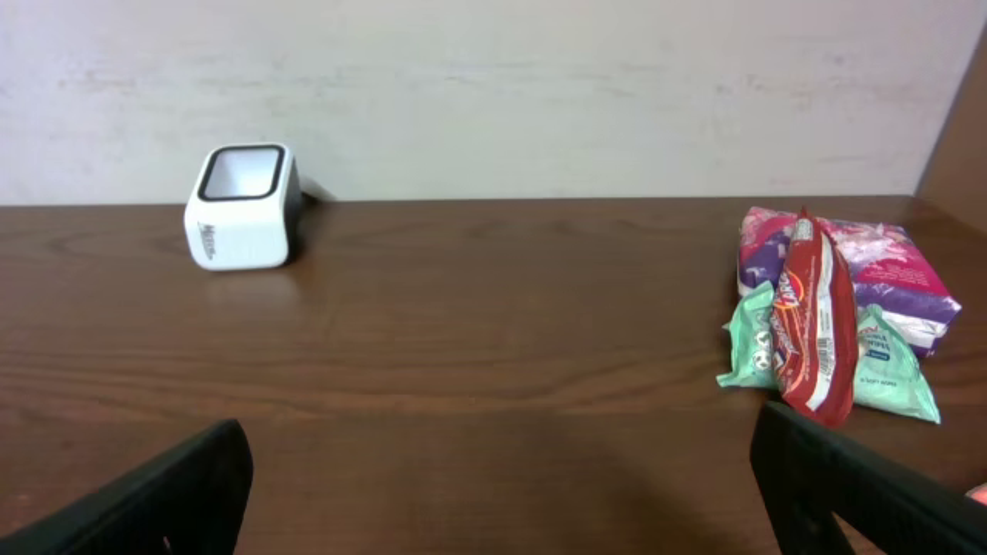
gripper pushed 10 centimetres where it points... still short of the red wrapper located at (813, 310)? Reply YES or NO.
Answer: YES
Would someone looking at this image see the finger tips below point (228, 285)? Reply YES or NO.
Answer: YES.
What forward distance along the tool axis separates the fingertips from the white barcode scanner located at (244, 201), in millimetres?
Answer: Something like 360 millimetres.
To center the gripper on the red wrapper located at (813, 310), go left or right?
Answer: Right, judging by the image.
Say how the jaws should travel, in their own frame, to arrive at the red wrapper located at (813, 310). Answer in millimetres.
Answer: Using the gripper's own axes, the move from the fingertips to the red wrapper located at (813, 310) is 199 millimetres right, 76 millimetres down and 200 millimetres forward.
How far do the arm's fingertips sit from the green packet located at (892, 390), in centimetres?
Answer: Estimated at 32.8 centimetres.
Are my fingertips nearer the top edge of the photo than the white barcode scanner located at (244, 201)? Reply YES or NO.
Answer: NO.
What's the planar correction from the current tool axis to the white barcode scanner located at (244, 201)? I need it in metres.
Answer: The gripper should go 0.222 metres left and 0.054 metres down.
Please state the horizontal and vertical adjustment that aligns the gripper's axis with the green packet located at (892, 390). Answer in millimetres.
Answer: Aligning the claw with the green packet located at (892, 390) in gripper coordinates takes 247 millimetres right and 120 millimetres down.
